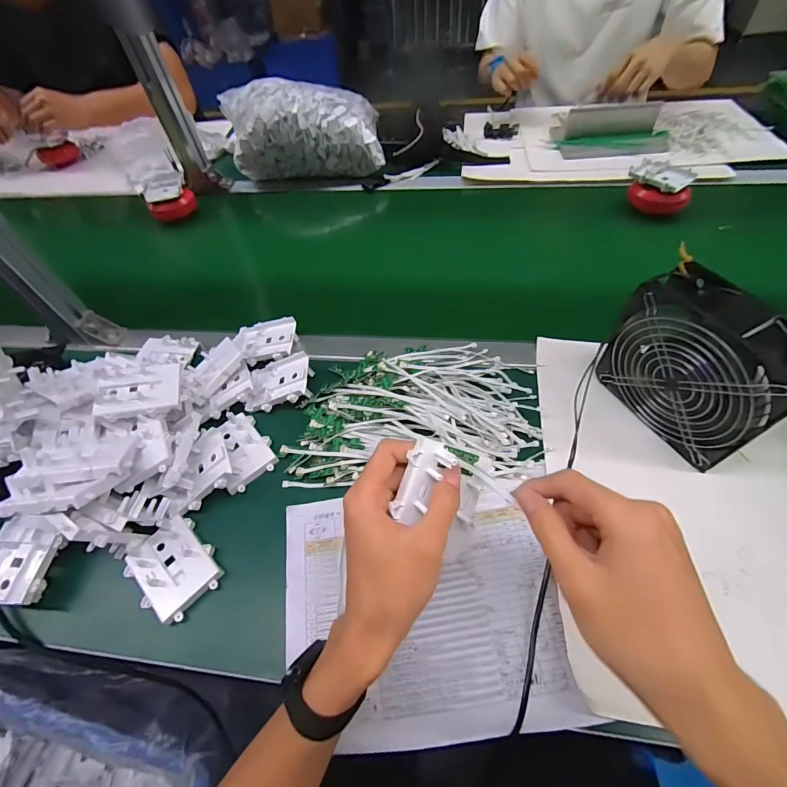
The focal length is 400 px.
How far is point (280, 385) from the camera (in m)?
0.482
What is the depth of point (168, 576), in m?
0.377
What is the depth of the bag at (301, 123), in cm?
80.8
